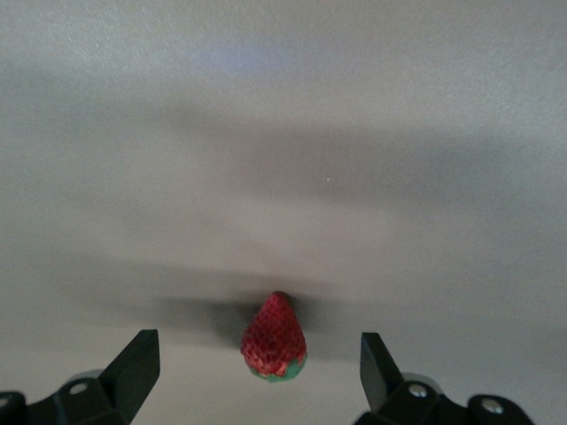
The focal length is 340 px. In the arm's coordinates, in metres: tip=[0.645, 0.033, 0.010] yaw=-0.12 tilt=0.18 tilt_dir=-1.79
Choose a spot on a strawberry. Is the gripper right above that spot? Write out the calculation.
Strawberry: pixel (274, 340)
Spot straight below the gripper: (263, 338)
Gap right in the image ≈ 0.005 m
Gap up in the image ≈ 0.006 m
Image right, in the arm's axes = (cos(yaw), sin(yaw)) = (cos(-0.12), sin(-0.12)) = (0.993, -0.120)
Image up, in the arm's axes = (-sin(yaw), cos(yaw)) = (0.120, 0.993)
Move = gap right × image right + gap up × image up = 0.005 × (0.993, -0.120) + 0.006 × (0.120, 0.993) = (0.006, 0.005) m
New position = tip + move = (0.645, 0.033) + (0.006, 0.005) = (0.651, 0.038) m
Length of the move = √(0.006² + 0.005²) = 0.008 m
Lined up (within 0.02 m)? 0.008 < 0.02, so yes
